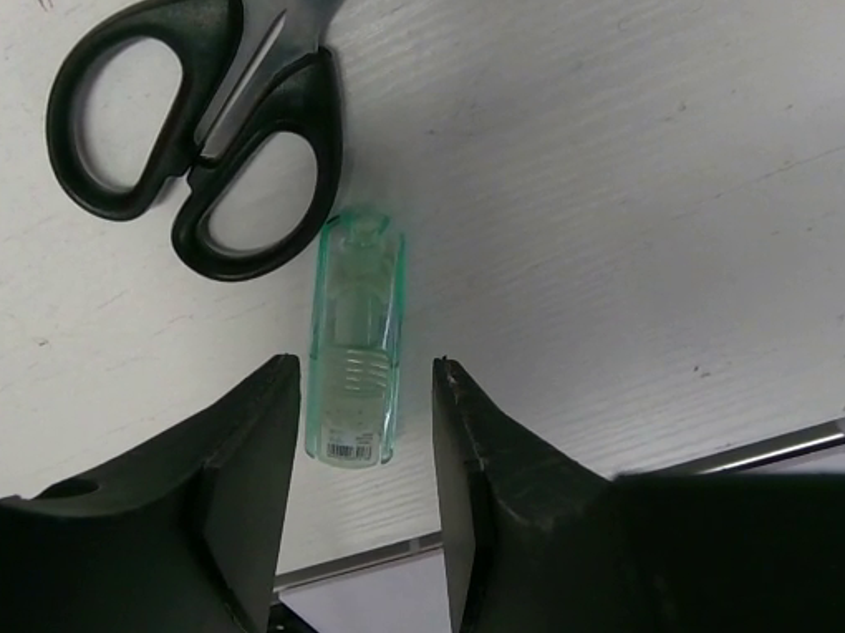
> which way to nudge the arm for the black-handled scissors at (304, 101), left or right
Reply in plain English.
To grasp the black-handled scissors at (304, 101), the jaws have to slide left.
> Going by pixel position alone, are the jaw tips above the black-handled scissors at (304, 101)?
No.
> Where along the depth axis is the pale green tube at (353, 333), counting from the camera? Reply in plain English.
The distance from the camera to the pale green tube at (353, 333) comes out to 0.168 meters.
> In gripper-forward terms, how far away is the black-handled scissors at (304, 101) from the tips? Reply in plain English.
Along where the gripper points, the separation between its tips and the black-handled scissors at (304, 101) is 0.039 meters.
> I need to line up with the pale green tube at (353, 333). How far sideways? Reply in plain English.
Lining my fingers up with the pale green tube at (353, 333) takes a sideways move of 0.003 meters left.
